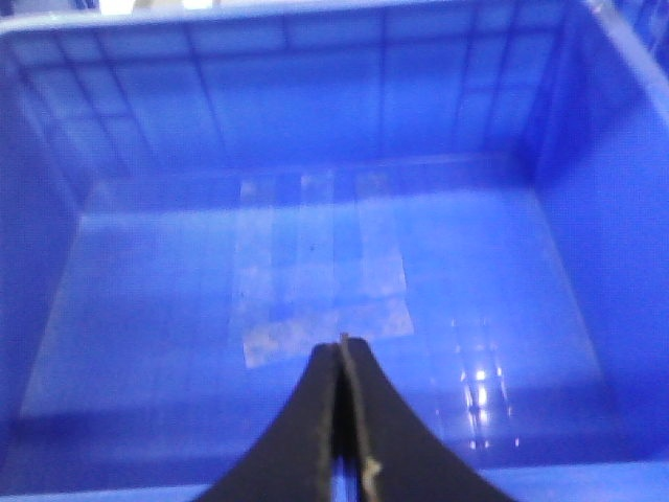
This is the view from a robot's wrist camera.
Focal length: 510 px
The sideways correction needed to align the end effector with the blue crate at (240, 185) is 82 mm to the left.
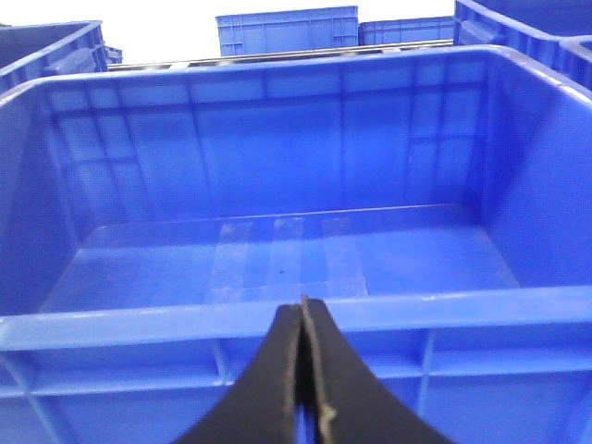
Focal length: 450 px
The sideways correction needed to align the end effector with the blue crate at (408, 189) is 111 mm to the right.
